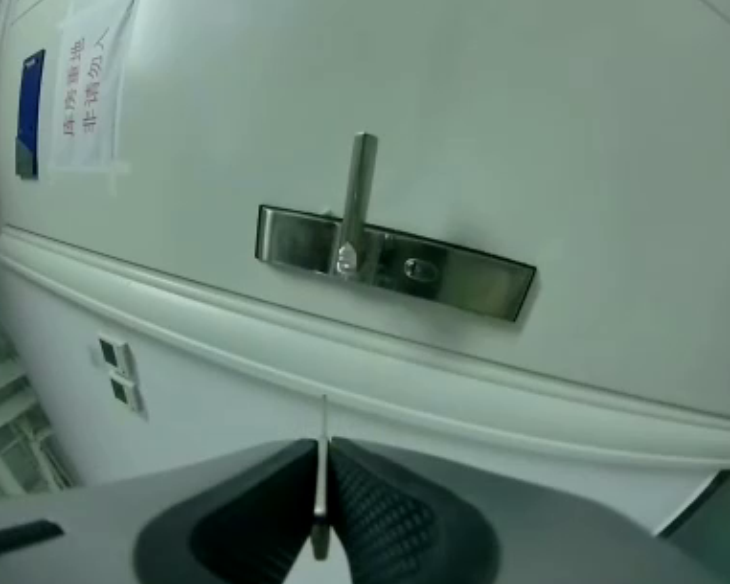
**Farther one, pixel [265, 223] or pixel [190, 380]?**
Pixel [190, 380].

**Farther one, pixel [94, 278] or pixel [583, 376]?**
Pixel [94, 278].

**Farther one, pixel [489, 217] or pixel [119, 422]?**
Pixel [119, 422].

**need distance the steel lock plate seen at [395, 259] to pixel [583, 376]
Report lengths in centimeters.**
30.5 cm.

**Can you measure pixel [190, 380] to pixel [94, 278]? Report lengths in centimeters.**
27.2 cm.

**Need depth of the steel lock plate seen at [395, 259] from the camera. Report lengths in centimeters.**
32.4 cm.

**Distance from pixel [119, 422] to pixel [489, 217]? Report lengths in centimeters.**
94.1 cm.

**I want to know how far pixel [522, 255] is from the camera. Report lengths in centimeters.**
31.1 cm.

